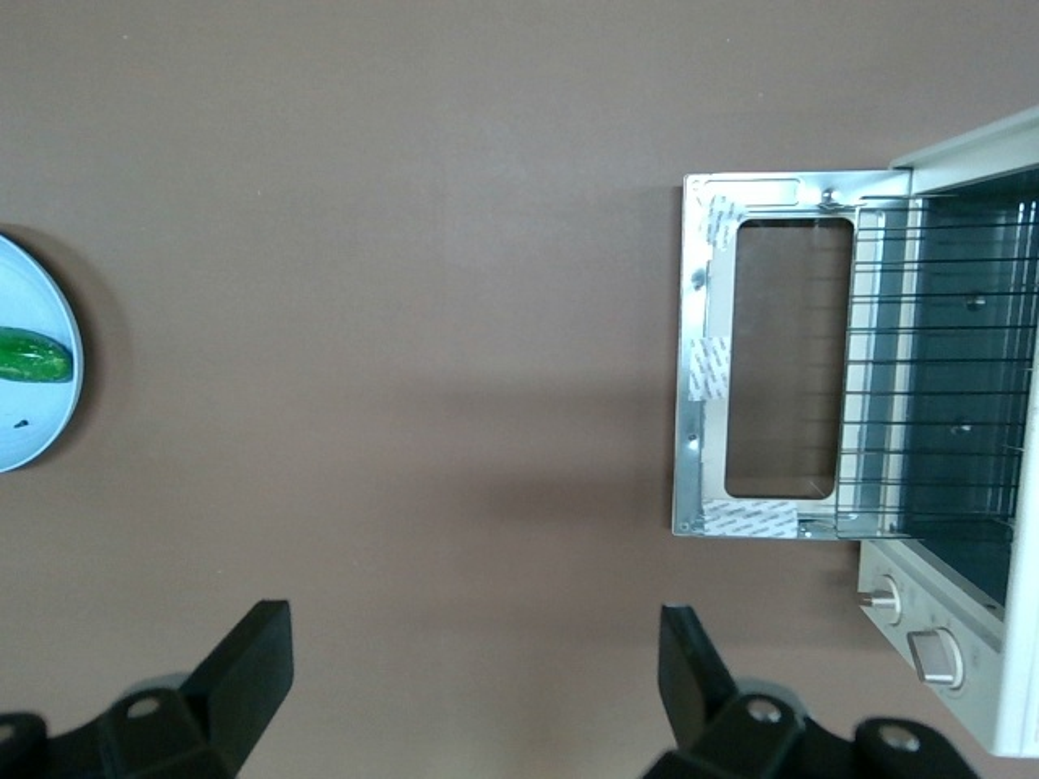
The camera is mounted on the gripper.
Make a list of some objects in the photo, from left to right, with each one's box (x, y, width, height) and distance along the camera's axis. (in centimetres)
green cucumber: [0, 326, 73, 57]; 54.0 cm
light blue plate: [0, 237, 83, 235]; 56.5 cm
white toaster oven: [672, 109, 367, 647]; 48.5 cm

